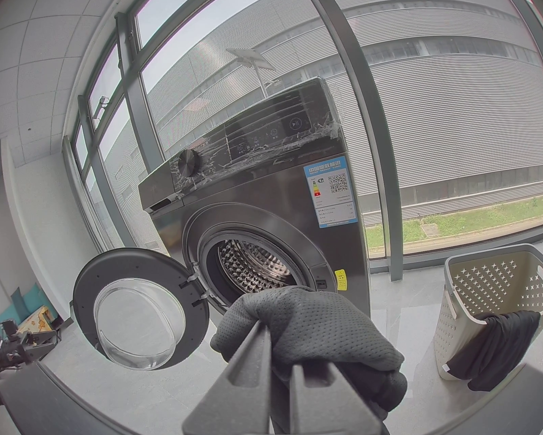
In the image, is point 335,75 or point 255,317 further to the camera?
point 335,75

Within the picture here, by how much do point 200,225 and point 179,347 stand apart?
1.448ft

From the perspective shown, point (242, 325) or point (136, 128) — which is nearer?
point (242, 325)

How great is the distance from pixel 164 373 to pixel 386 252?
1383mm

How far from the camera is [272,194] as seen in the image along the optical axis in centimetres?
31.3

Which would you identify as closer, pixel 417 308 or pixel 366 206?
pixel 417 308

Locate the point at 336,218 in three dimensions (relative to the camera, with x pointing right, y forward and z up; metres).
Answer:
(0.108, 0.285, -0.001)

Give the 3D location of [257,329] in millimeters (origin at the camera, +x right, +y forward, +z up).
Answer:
(-7, 75, -54)

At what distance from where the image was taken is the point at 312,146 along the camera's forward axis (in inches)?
10.00

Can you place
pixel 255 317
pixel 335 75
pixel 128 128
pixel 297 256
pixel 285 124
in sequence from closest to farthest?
pixel 255 317 → pixel 285 124 → pixel 297 256 → pixel 335 75 → pixel 128 128

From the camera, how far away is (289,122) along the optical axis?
0.822ft

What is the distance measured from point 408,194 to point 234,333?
3.235 ft

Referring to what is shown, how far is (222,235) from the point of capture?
40.9 cm

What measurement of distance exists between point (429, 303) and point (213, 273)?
3.025 feet

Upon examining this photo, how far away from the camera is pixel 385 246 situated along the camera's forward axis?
0.836m

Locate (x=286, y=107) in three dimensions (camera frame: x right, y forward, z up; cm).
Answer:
(2.2, 24.7, 17.0)

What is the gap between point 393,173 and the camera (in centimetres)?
63.0

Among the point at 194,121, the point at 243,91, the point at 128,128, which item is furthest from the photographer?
the point at 128,128

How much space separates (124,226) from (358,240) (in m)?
2.790

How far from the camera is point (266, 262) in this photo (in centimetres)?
72.3

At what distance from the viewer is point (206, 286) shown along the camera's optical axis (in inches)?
21.33

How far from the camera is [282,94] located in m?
0.246

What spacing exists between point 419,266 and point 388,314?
14.53 inches
